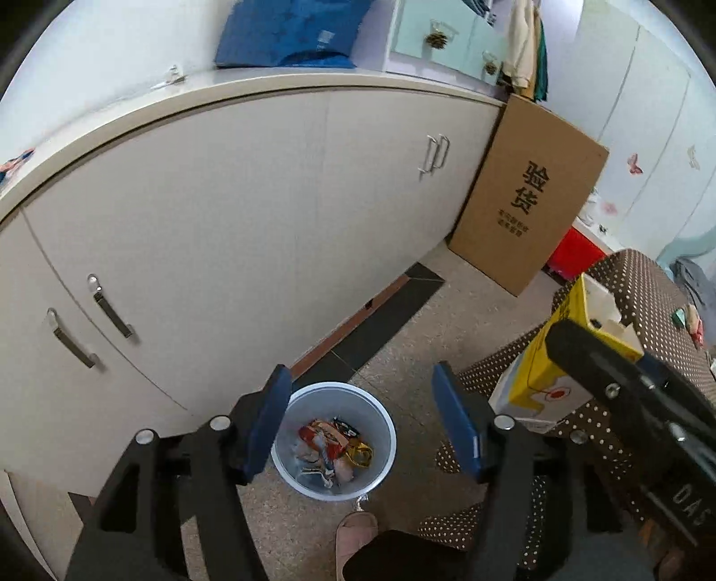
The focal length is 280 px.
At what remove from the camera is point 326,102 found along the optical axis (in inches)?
11.50

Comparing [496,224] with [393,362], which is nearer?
[393,362]

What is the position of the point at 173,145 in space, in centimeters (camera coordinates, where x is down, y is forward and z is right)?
(-14.6, 18.6, -17.7)

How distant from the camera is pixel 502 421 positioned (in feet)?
0.240

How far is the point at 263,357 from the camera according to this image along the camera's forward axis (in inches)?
23.21

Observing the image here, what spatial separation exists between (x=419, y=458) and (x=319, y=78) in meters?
0.886

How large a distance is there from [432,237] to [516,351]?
2.583ft

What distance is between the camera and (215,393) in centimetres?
50.6

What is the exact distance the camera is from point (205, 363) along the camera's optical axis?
1.397 ft

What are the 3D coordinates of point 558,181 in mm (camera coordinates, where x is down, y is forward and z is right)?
(-450, 783, 759)

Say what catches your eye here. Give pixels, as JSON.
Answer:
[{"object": "bin", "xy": [286, 465]}, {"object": "carton", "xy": [537, 375]}]

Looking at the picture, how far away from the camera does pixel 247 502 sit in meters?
0.540

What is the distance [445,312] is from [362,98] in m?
0.867

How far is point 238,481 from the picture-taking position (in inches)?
2.39

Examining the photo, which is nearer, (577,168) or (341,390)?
(341,390)

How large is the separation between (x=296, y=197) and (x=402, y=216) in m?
0.411

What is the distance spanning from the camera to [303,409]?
589mm

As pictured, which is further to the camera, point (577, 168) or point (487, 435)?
point (577, 168)
